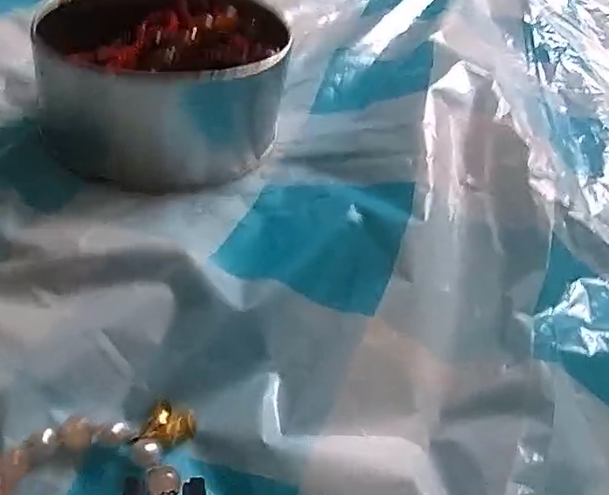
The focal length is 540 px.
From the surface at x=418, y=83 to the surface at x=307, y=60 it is 2.4 inches.
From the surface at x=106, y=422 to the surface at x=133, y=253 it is 2.0 inches.
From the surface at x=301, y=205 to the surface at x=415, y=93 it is 3.2 inches.
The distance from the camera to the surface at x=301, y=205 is 7.1 inches.
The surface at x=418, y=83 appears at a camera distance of 8.9 inches.
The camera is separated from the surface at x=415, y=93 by 8.6 inches.
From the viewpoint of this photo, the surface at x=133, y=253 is 6.1 inches away.
